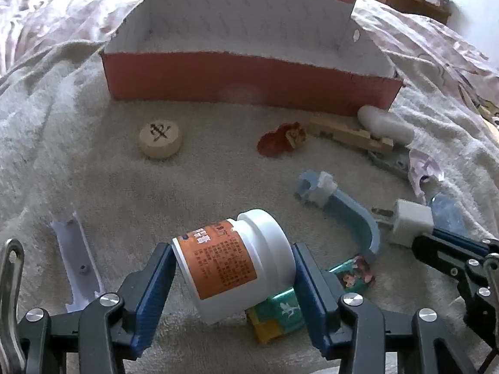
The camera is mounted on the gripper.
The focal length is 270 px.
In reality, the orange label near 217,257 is 2 centimeters wide.
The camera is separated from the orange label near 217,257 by 9 centimeters.
